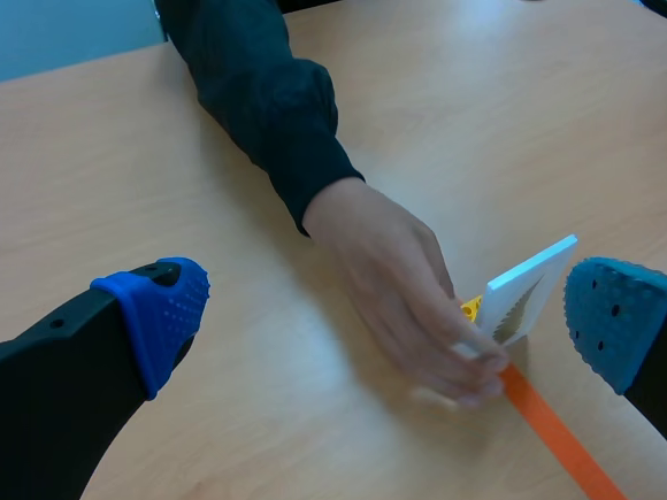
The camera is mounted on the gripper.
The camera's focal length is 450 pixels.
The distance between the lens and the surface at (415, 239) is 28.2 centimeters.
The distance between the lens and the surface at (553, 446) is 28.2 centimeters.
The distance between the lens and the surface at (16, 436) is 6.4 centimeters.
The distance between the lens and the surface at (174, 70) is 53.7 centimeters.
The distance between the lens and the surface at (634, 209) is 40.6 centimeters.
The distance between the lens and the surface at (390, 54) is 55.7 centimeters.
